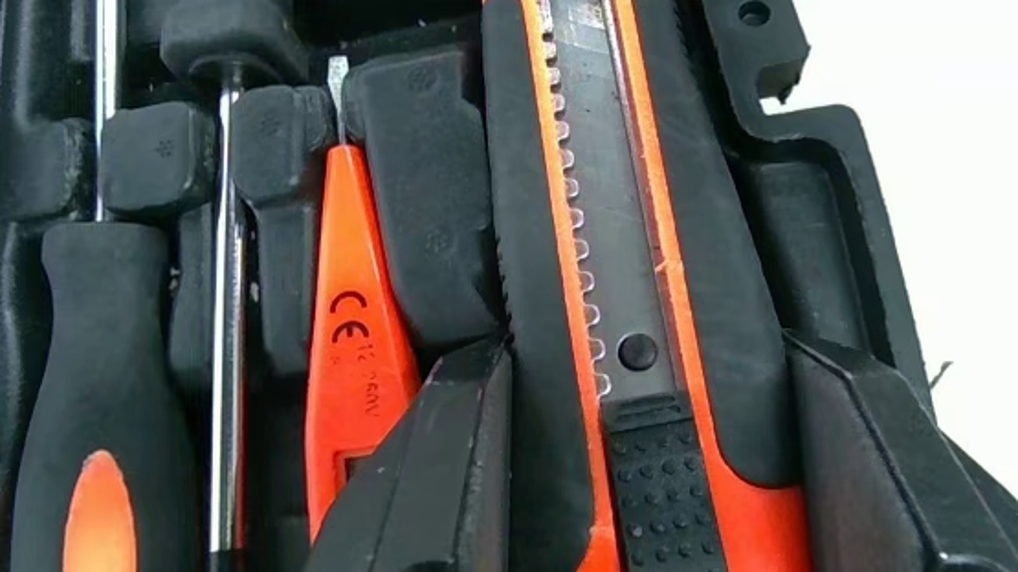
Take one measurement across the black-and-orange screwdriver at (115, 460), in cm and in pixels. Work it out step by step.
True size ≈ 2.4 cm
Endpoints: (22, 460), (193, 460)
Size in the image = 193 - 22 = 171 px
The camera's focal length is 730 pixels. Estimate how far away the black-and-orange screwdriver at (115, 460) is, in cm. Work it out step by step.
Depth = focal length · true size / size in the image = 730 · 2.4 / 171 = 10.2 cm
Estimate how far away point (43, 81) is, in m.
0.13
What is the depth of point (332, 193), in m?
0.12
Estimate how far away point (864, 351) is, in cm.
9.6
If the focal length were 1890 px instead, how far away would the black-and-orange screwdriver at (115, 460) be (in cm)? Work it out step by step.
Depth = focal length · true size / size in the image = 1890 · 2.4 / 171 = 26.5 cm
